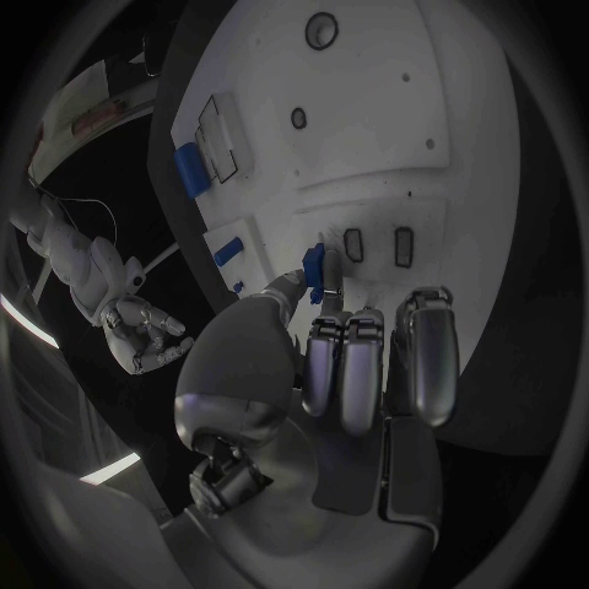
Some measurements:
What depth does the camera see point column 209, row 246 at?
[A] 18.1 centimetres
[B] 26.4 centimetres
B
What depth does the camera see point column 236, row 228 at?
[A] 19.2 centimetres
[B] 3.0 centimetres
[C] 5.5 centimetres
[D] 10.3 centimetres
A
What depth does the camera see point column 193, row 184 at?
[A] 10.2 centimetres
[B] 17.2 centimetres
B
